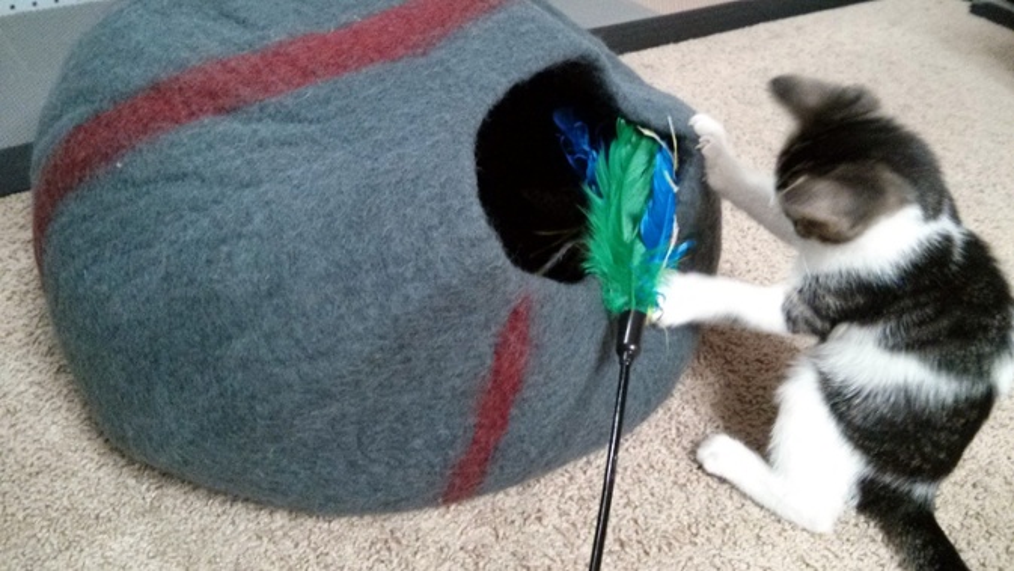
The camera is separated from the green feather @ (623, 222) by 84 centimeters.
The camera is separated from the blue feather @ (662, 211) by 85 centimeters.
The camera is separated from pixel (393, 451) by 79 centimeters.
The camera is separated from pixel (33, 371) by 94 centimeters.
